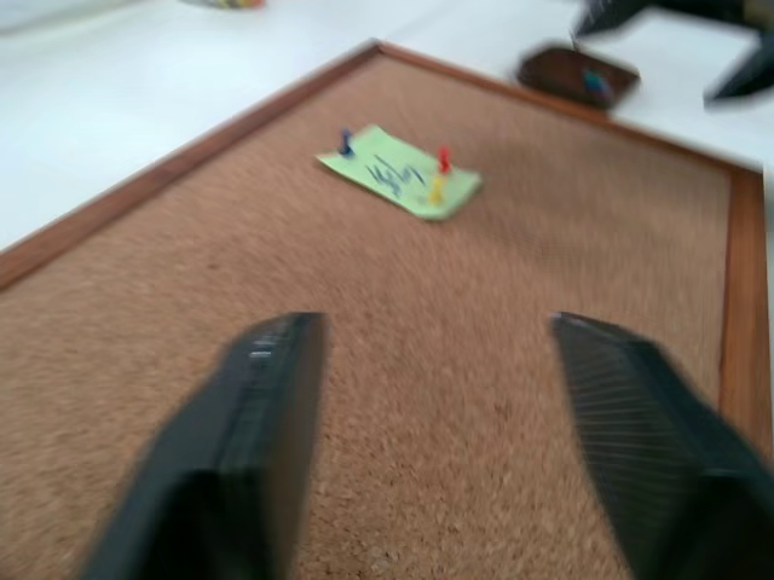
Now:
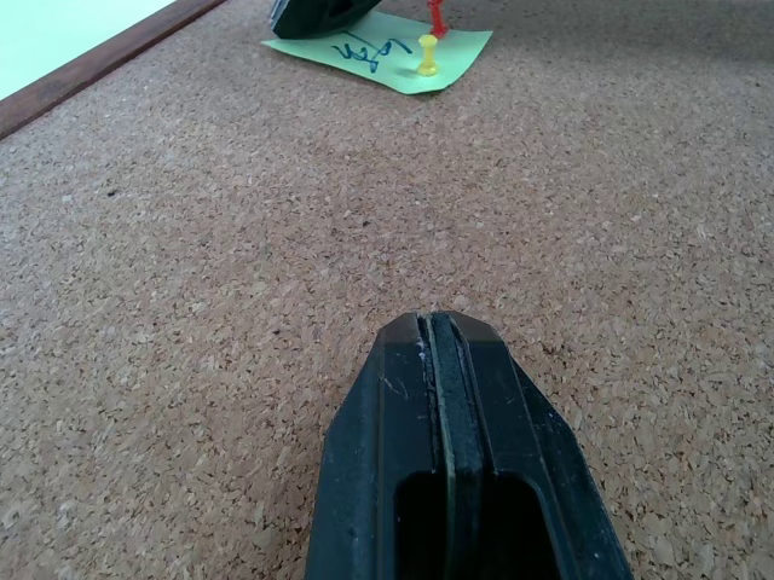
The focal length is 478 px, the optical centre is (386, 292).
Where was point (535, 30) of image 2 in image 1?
[511, 176]
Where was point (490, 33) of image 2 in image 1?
[479, 174]
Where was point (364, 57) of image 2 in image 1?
[389, 181]
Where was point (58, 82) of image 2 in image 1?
[164, 170]
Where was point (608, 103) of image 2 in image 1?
[555, 242]
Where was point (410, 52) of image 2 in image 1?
[423, 182]
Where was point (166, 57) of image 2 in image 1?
[243, 159]
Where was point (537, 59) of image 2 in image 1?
[511, 200]
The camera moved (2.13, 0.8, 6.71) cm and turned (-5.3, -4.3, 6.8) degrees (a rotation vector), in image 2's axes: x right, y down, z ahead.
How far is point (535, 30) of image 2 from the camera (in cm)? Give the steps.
Match in image 1: (511, 176)
Lens distortion: small
Corrected for the turn = (511, 176) rotated by (5.3, 4.3, -6.8) degrees = (536, 108)
Shift in y = 108 - 30 = 78 px
Pixels from centre = 108 - 292 = -184 px
Depth = (focal length · move down - pixels from centre · move ahead) / shift = (478 · 0.8 - (-184) · 6.71) / 78 = (382.4 - (-1234.64)) / 78 = 1617.04 / 78 = 20.7 cm
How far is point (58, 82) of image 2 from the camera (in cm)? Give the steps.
Match in image 1: (164, 170)
Lens distortion: small
Corrected for the turn = (164, 170) rotated by (5.3, 4.3, -6.8) degrees = (186, 152)
Shift in x = 186 - 58 = 128 px
Pixels from centre = 186 - 386 = -200 px
Depth = (focal length · move right - pixels from centre · move ahead) / shift = (478 · 2.13 - (-200) · 6.71) / 128 = (1018.14 - (-1342)) / 128 = 2360.14 / 128 = 18.4 cm
